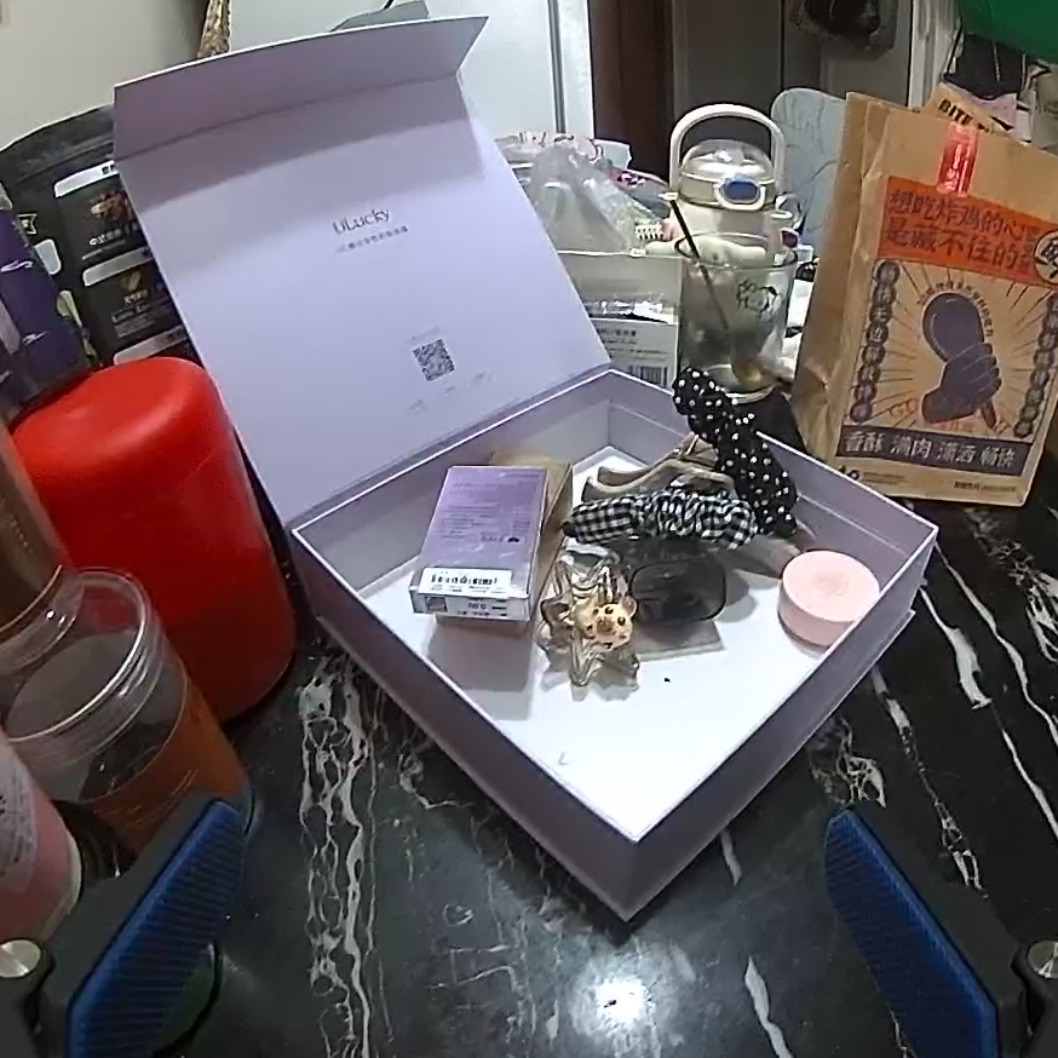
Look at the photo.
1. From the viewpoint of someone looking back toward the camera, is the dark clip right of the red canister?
no
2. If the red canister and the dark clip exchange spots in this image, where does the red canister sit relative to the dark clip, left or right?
right
